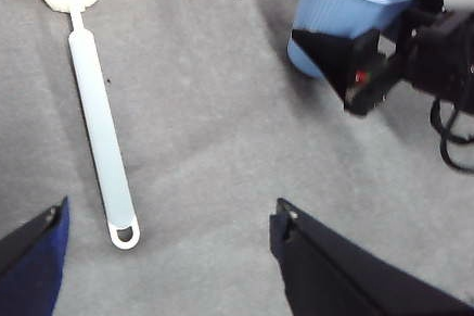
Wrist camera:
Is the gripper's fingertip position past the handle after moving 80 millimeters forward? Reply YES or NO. NO
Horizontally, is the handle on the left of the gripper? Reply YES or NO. YES
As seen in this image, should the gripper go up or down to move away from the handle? up
